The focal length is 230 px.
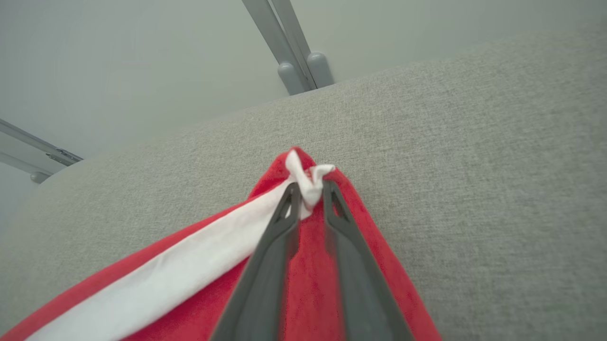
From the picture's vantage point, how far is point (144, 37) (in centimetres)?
46.9

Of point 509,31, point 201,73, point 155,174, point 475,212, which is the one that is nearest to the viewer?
point 475,212

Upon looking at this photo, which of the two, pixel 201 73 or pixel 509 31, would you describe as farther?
pixel 201 73

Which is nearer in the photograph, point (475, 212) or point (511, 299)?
point (511, 299)

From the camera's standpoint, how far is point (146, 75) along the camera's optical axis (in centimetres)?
55.2

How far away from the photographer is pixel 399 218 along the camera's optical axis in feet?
0.413

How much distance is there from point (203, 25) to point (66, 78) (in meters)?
0.448

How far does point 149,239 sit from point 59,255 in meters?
0.137

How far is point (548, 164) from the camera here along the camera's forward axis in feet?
0.372

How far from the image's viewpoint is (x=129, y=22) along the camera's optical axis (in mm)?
443

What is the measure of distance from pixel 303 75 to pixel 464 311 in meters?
0.501

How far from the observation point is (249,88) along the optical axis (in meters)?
0.559

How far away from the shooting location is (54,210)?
0.946ft

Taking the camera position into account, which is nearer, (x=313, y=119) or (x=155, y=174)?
(x=313, y=119)

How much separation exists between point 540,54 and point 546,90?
4.1cm

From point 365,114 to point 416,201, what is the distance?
0.081 metres

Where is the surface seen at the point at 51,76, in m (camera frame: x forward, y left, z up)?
(0.574, 0.654, 0.243)

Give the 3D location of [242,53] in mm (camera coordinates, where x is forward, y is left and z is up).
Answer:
(484, 125, 243)

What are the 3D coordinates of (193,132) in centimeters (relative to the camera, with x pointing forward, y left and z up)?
(26.1, 12.2, 4.1)

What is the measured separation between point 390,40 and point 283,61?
0.700ft

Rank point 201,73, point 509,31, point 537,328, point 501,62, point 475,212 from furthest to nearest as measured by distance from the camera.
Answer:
point 201,73 → point 509,31 → point 501,62 → point 475,212 → point 537,328

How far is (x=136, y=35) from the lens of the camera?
466 millimetres

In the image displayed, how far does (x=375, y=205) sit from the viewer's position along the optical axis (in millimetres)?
135
